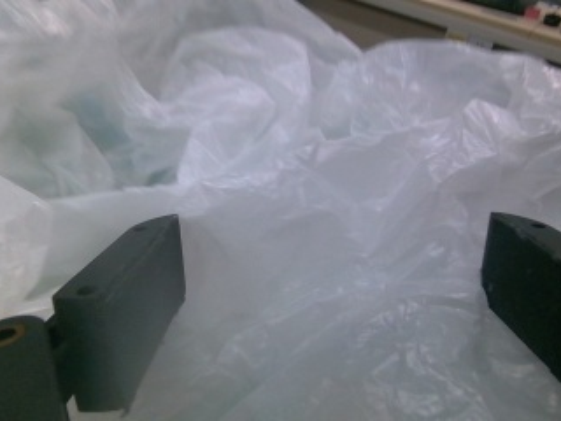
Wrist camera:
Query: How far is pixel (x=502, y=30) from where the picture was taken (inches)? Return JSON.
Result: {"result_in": 48.5}
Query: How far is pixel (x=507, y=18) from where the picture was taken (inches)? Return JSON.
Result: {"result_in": 50.4}
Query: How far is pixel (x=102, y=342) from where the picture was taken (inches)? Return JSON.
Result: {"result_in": 2.6}
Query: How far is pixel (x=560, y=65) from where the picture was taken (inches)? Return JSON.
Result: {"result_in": 46.7}
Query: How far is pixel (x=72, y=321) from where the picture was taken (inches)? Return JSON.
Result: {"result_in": 2.6}
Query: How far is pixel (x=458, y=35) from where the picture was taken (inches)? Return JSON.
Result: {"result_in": 51.9}
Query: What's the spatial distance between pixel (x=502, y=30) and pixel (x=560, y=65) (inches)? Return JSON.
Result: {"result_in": 8.5}
